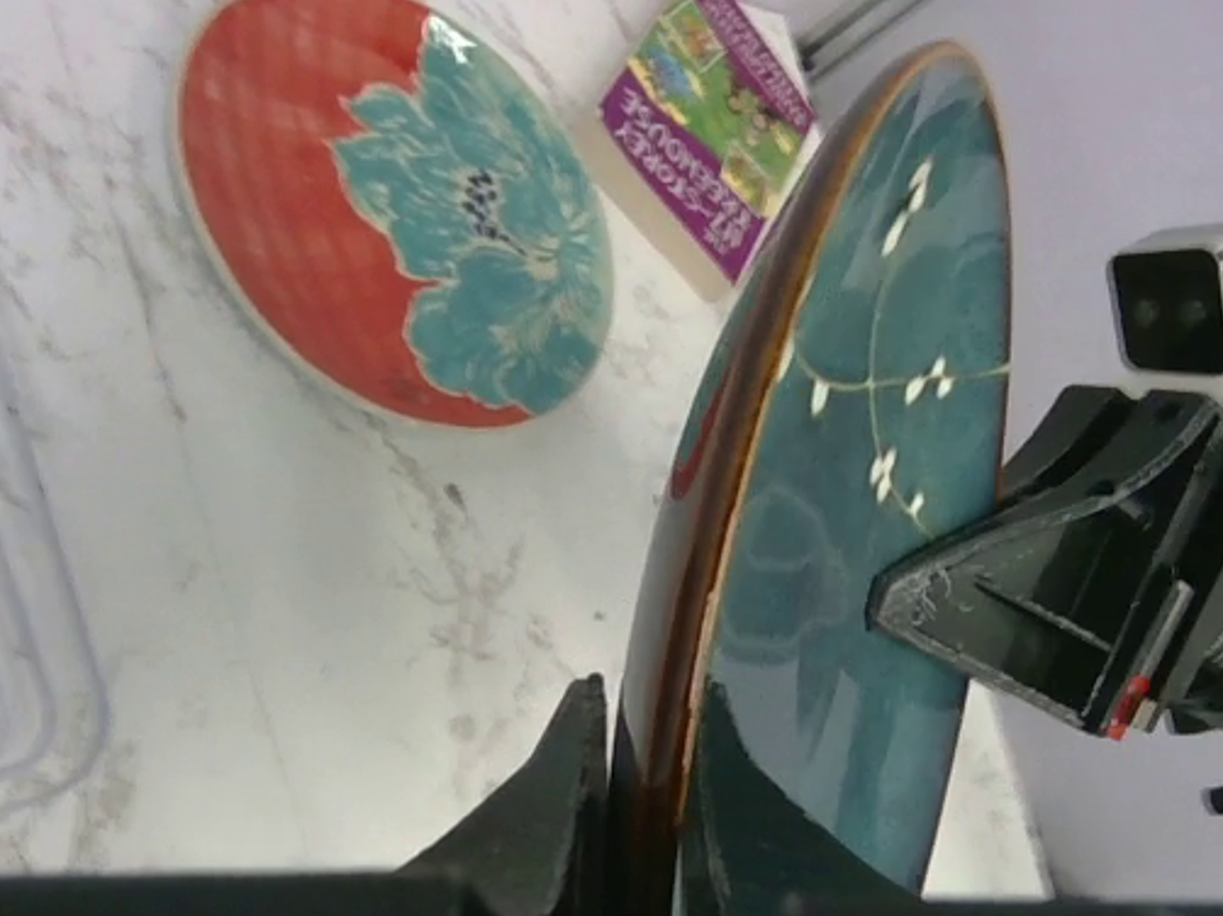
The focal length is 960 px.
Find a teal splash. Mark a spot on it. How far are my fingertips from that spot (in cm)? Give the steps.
Where the fingertips would meet: at (646, 705), depth ≈ 14.9 cm
Teal splash: at (478, 191), depth ≈ 47.2 cm
Forward = object depth − fingertip depth = 47.2 − 14.9 = 32.3 cm
Right of the fingertips ≈ -8.7 cm
Down from the fingertips ≈ -21.5 cm
Straight-line distance = √(forward² + right² + down²) = √(32.3² + (-8.7)² + (-21.5)²) = 39.8 cm
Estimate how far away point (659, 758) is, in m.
0.099
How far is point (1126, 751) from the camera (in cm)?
72.8
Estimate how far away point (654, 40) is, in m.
0.564
